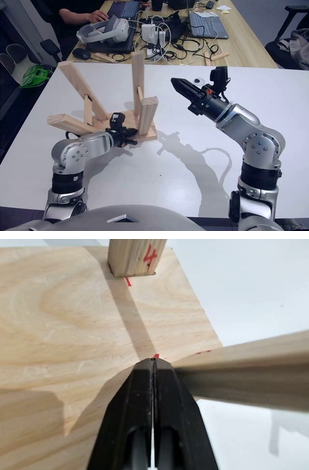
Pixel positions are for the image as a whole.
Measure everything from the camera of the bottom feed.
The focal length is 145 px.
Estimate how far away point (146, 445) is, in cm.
5.6
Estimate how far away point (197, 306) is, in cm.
16.2
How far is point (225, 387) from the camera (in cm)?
7.2
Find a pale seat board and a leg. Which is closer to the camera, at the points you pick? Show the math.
Pale seat board: pixel (63, 320), depth ≈ 10.1 cm
Leg: pixel (136, 256), depth ≈ 12.5 cm
Comparison: 10.1 < 12.5
Closer: pale seat board
